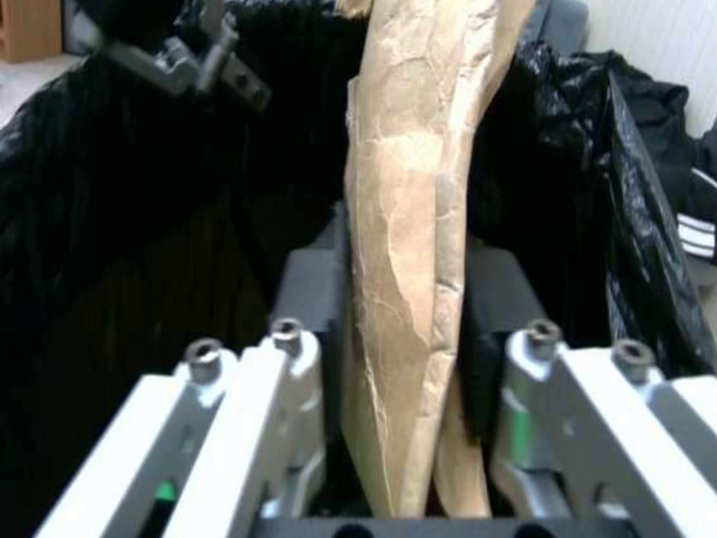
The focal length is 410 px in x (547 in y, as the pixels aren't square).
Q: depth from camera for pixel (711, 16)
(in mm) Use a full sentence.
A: The distance between the lens and pixel (711, 16) is 836 millimetres.
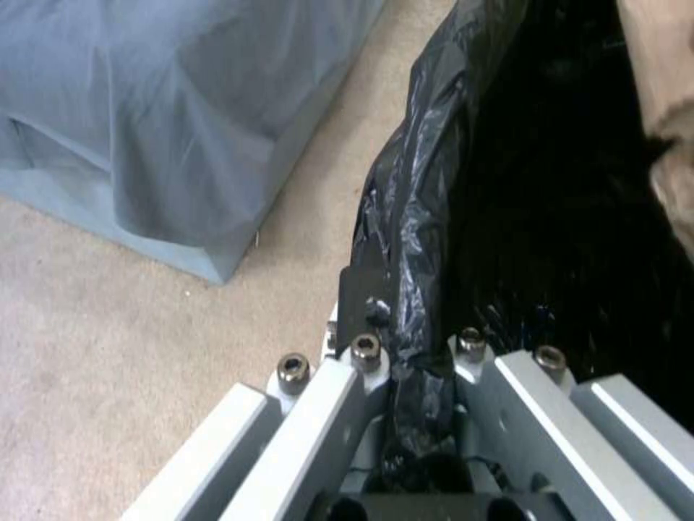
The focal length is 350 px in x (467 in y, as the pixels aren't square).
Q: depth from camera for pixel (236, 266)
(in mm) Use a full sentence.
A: The distance between the lens and pixel (236, 266) is 562 millimetres.
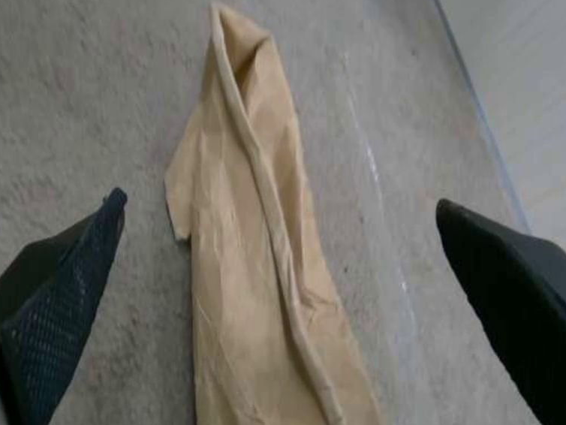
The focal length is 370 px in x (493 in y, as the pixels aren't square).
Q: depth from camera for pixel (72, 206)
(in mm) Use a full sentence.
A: The distance between the lens and pixel (72, 206) is 148 millimetres.
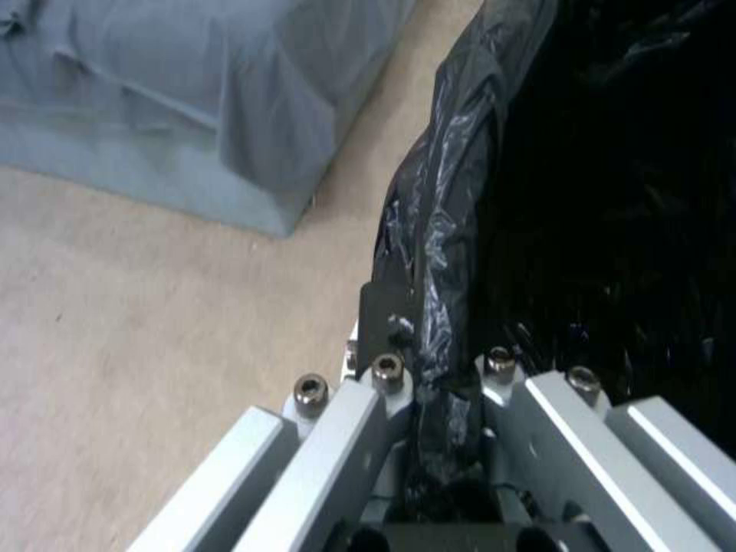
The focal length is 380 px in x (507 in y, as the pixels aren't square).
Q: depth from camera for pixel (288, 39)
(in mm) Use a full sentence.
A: The distance between the lens and pixel (288, 39) is 485 millimetres.
